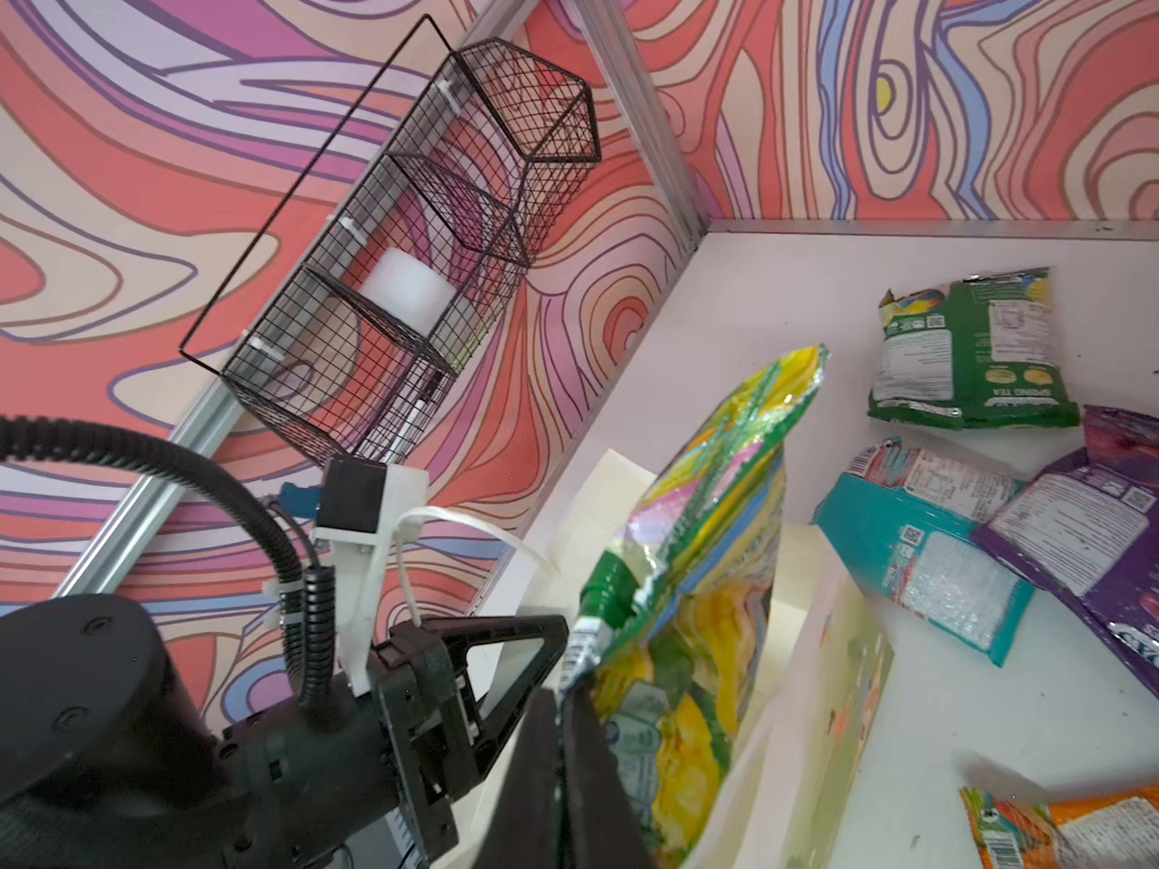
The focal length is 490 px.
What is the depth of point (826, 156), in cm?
56.8
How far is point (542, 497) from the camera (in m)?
0.730
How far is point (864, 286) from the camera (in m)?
0.545
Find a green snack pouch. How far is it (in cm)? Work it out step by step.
Position in the image: (968, 369)
Endpoints: (971, 277), (974, 428)
Apparent size = √((974 − 971)² + (428 − 277)²) = 151 px
Actual size ≈ 14.0 cm
Distance from the camera = focal length × actual size ÷ apparent size = 490 × 14.0 ÷ 151 = 45.4 cm
